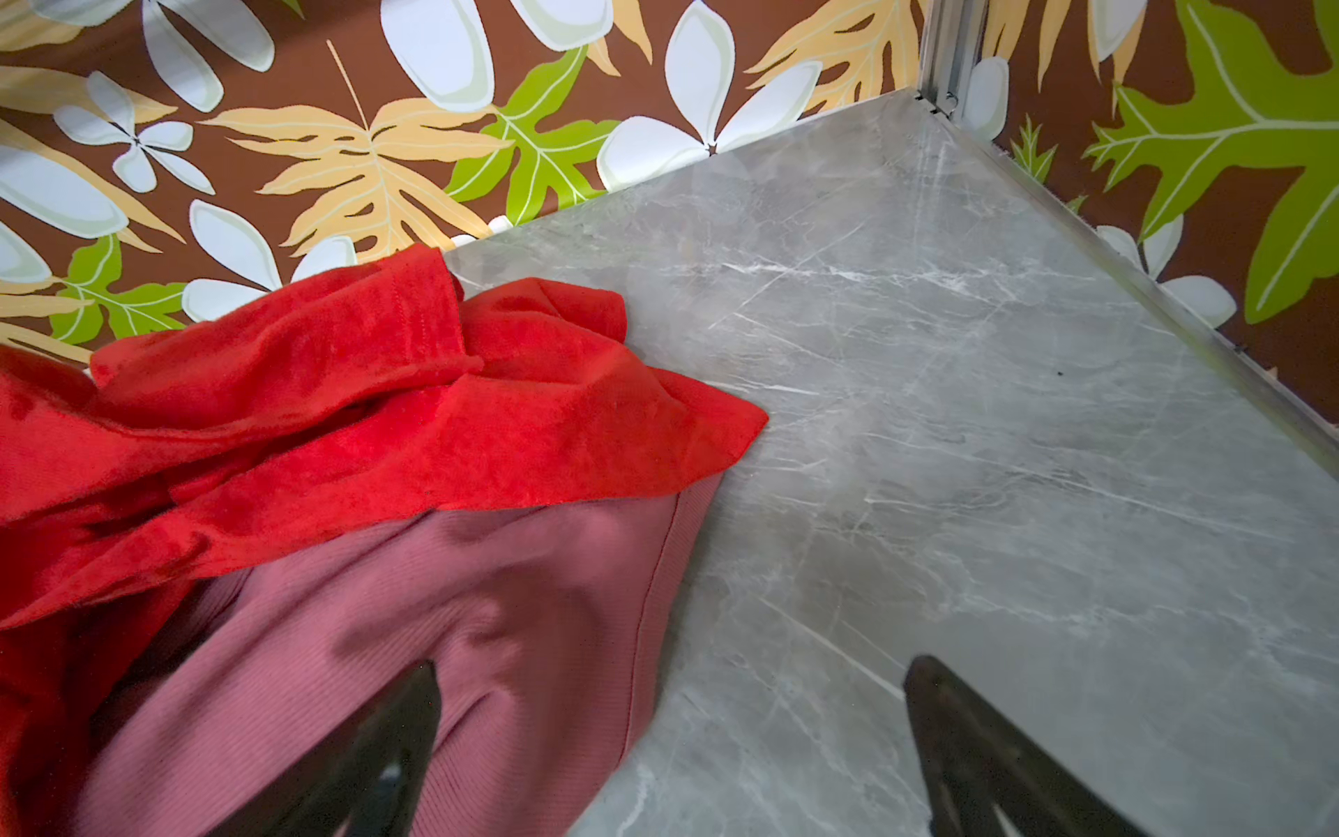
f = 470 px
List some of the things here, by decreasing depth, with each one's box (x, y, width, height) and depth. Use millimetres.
- pink ribbed cloth: [66, 476, 654, 361], 160 mm
- red cloth: [0, 248, 766, 583], 141 mm

